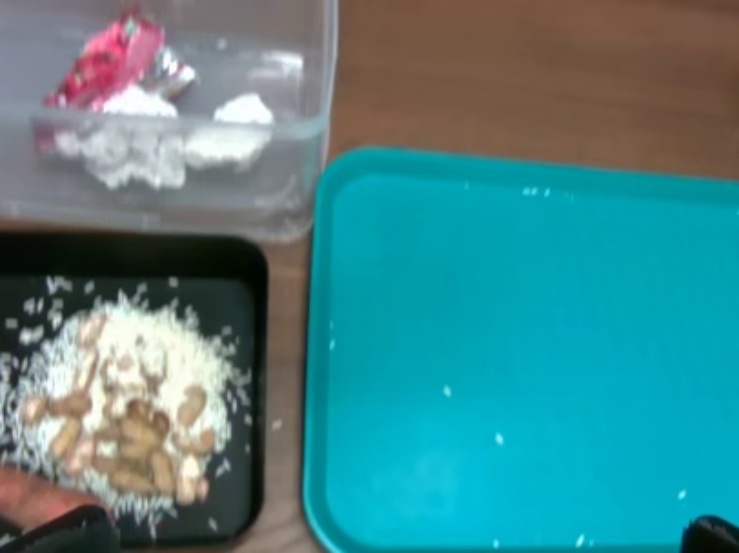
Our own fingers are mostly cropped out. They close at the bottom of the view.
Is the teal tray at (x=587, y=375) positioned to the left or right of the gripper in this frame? right
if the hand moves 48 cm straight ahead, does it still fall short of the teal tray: no
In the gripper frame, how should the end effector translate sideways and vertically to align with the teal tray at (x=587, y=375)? 13.0 cm right, 13.9 cm down
